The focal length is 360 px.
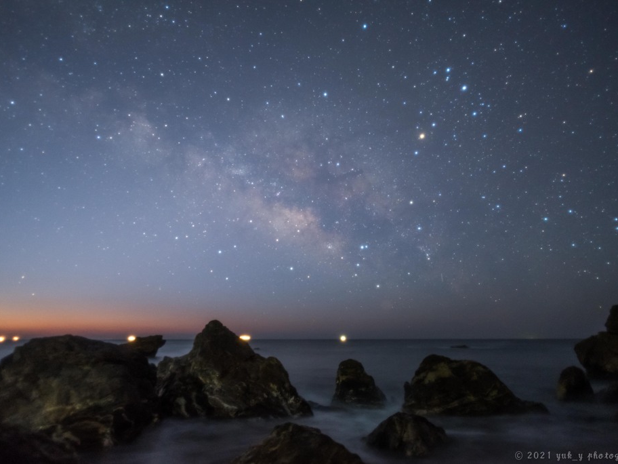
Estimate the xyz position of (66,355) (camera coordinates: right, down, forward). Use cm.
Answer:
(-636, 325, 923)

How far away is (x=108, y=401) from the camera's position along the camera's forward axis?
8.24 metres

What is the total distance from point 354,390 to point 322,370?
1778cm

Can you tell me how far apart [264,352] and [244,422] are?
65932 mm

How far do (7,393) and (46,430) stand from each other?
5.96 feet

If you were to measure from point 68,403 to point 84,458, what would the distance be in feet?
4.60

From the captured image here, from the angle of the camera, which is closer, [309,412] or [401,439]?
[401,439]

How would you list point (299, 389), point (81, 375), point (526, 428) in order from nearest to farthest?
point (81, 375) → point (526, 428) → point (299, 389)

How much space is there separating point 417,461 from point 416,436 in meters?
0.57

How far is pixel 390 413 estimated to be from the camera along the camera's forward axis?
12877mm

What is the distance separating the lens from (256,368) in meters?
11.4

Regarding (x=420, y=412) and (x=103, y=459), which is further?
(x=420, y=412)

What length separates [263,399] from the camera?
428 inches

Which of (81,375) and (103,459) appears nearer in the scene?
(103,459)

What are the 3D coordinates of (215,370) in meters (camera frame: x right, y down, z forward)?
(-2.87, 4.28, 10.98)

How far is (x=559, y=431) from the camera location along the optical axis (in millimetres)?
10312

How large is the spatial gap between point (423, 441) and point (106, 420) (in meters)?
7.03

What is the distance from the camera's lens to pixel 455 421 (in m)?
11.0

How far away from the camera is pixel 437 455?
7787 mm

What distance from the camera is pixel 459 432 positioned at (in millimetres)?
9870

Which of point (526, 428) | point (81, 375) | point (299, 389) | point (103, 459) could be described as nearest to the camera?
point (103, 459)

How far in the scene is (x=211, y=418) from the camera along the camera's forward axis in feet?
34.0

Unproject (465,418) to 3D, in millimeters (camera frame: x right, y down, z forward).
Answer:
(4894, 5869, 11335)
